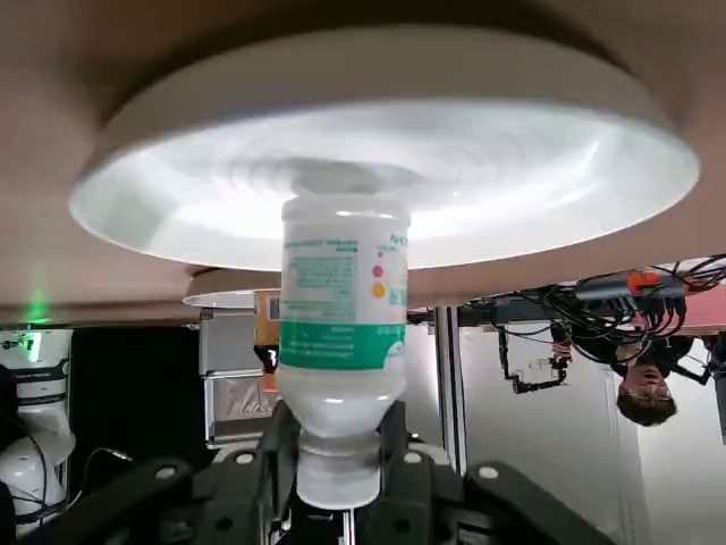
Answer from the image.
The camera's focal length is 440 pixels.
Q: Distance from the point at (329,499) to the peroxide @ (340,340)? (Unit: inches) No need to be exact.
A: 2 in
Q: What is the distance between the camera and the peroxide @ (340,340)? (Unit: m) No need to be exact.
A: 0.13 m
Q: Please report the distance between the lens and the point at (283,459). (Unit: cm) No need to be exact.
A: 12 cm
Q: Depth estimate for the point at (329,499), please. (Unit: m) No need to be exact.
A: 0.14 m
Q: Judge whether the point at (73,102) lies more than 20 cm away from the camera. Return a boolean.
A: False
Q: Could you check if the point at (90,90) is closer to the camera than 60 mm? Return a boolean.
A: False
